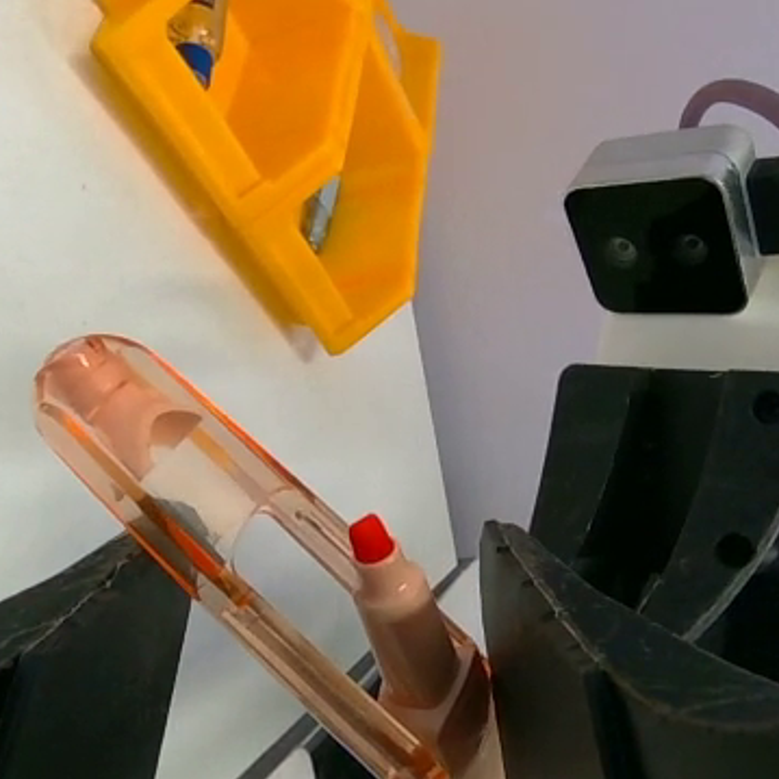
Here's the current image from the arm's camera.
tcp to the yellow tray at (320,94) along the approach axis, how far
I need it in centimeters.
38.3 cm
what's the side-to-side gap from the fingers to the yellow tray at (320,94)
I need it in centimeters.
left: 2.4 cm
